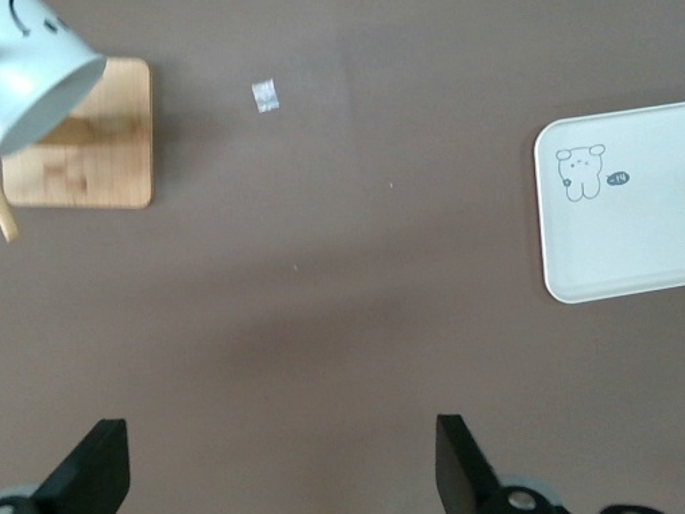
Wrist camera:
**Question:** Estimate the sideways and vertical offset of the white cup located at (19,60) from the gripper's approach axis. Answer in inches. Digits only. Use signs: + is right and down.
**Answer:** [-6.5, -5.9]

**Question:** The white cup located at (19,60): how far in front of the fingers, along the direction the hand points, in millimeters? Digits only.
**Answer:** 151

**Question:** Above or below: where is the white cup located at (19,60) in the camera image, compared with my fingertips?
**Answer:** above

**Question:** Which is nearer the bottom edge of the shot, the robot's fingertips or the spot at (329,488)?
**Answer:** the spot at (329,488)

